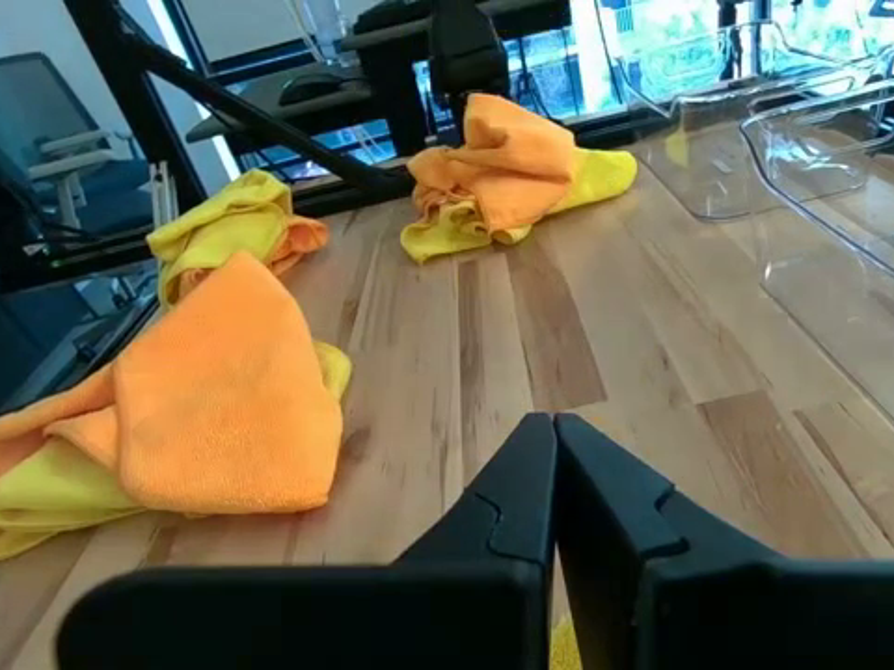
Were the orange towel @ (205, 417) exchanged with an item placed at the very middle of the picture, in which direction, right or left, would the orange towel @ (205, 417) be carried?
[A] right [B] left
A

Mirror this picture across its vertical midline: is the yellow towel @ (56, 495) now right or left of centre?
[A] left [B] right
B

